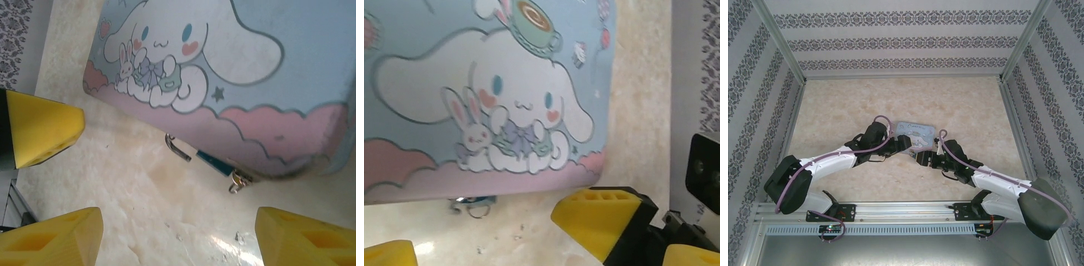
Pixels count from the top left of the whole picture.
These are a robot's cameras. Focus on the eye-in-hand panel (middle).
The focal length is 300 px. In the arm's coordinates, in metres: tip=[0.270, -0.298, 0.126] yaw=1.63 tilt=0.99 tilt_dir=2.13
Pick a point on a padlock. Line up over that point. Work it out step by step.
Padlock: at (474, 206)
Spot straight below the gripper: (376, 205)
Gap right in the picture ≈ 0.066 m
Gap up in the picture ≈ -0.012 m
Picture right, in the arm's axes = (cos(yaw), sin(yaw)) = (cos(1.63), sin(1.63)) = (-0.059, 0.998)
Picture up, in the arm's axes = (-sin(yaw), cos(yaw)) = (-0.998, -0.059)
Move = gap right * picture right + gap up * picture up = 0.066 * (-0.059, 0.998) + (-0.012) * (-0.998, -0.059) = (0.008, 0.067) m
New position = tip + move = (0.270, -0.298) + (0.008, 0.067) = (0.278, -0.231) m
Distance to move = sqrt(0.008^2 + 0.067^2) = 0.067 m
Lined up before moving (within 0.02 m)? 0.067 >= 0.02, so no
